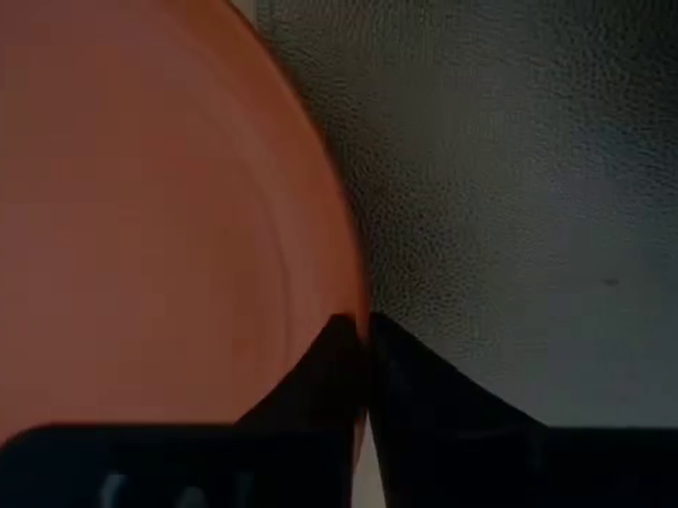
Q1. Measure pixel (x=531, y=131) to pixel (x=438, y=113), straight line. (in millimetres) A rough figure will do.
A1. roughly 20 mm

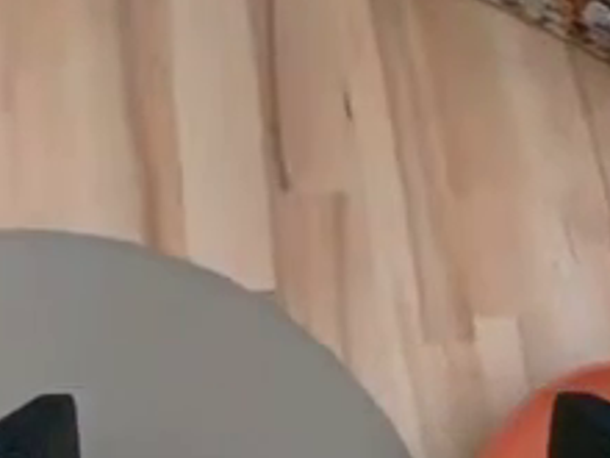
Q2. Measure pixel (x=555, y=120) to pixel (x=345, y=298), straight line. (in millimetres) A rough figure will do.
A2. roughly 168 mm

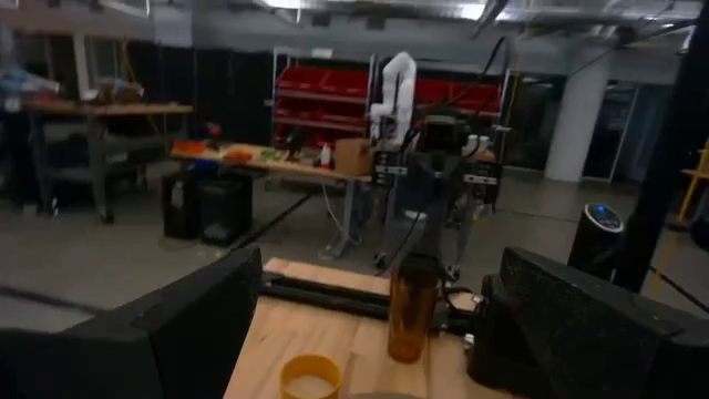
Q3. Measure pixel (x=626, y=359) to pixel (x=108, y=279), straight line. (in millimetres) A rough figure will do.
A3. roughly 2955 mm

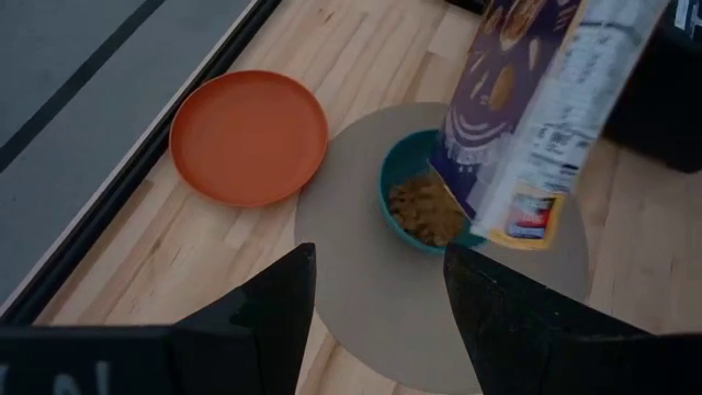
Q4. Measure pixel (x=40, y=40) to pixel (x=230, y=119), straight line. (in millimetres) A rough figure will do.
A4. roughly 1715 mm

